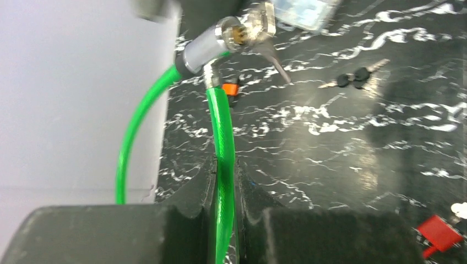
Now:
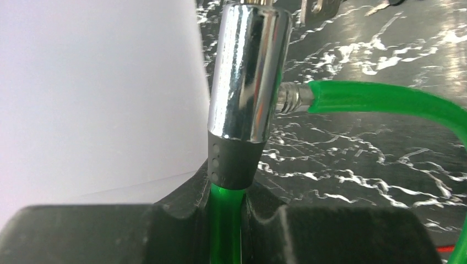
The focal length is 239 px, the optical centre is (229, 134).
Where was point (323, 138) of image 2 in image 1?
[265, 181]
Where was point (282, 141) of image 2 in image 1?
hidden
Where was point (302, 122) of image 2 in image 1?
[249, 163]
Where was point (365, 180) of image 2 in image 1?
hidden
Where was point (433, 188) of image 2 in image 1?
hidden
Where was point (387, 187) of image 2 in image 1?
hidden
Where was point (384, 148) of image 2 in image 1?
[314, 198]
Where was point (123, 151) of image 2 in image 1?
[54, 147]
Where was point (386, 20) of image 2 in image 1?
[333, 95]
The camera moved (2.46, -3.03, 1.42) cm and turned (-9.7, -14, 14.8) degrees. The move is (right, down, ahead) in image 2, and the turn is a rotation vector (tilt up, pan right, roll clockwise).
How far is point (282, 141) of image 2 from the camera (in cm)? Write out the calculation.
Match in image 1: hidden, so can't triangulate
Depth ≈ 54.7 cm
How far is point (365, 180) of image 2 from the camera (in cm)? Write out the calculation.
Match in image 1: hidden, so can't triangulate
Depth ≈ 40.3 cm
